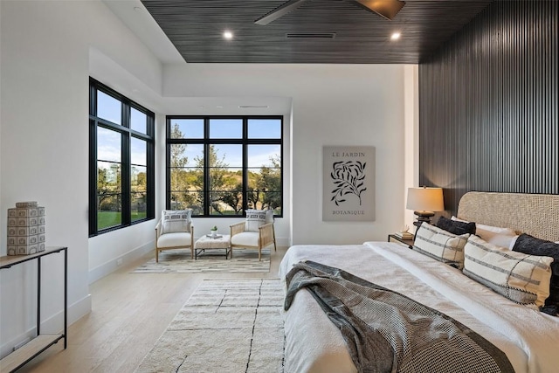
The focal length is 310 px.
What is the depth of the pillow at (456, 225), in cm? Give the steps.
Edges: (436, 222), (475, 230)
Actual size ≈ 38.9 cm
Apparent size = √((475 − 436)² + (230 − 222)²) = 40 px
Depth = focal length × actual size / apparent size = 310 × 38.9 / 40 = 301.5 cm
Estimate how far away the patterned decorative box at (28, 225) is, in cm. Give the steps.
Edges: (25, 201), (25, 255)
Actual size ≈ 39.5 cm
Apparent size = 255 − 201 = 54 px
Depth = focal length × actual size / apparent size = 310 × 39.5 / 54 = 226.8 cm
